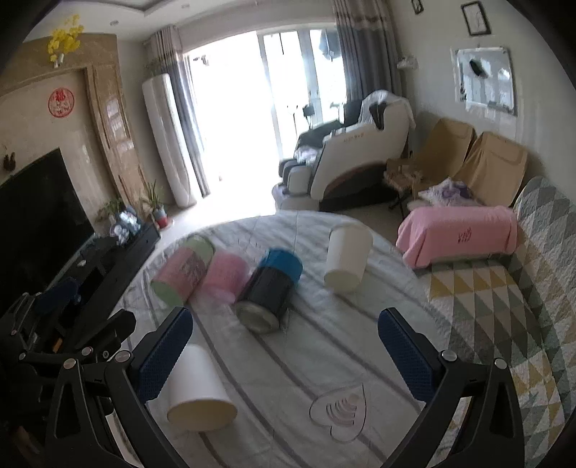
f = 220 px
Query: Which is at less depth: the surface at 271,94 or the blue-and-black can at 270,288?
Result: blue-and-black can at 270,288
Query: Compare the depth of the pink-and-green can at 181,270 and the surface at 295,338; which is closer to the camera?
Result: surface at 295,338
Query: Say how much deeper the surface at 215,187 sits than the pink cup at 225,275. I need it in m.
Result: 2.570
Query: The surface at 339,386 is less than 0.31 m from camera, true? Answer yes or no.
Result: Yes
